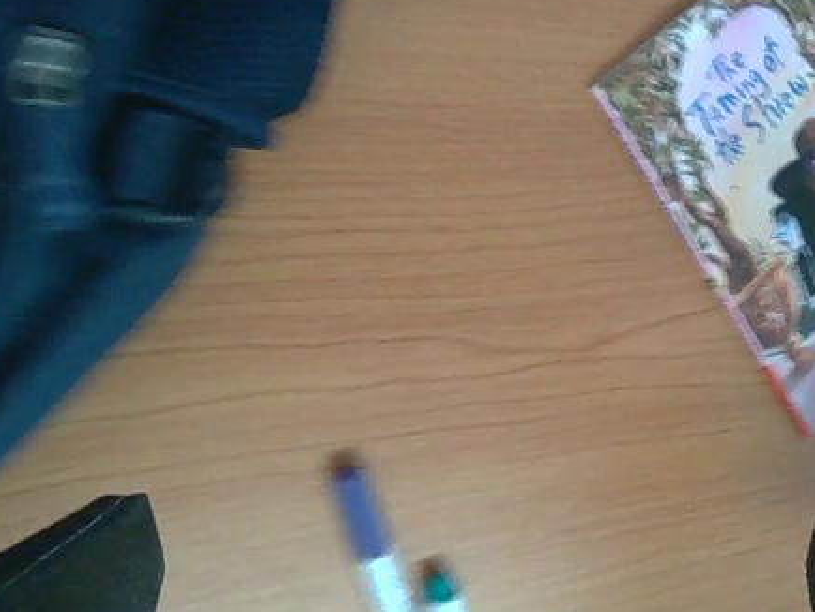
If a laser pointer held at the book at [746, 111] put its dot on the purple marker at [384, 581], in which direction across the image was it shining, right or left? left
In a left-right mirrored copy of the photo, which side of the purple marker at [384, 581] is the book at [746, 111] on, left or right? left
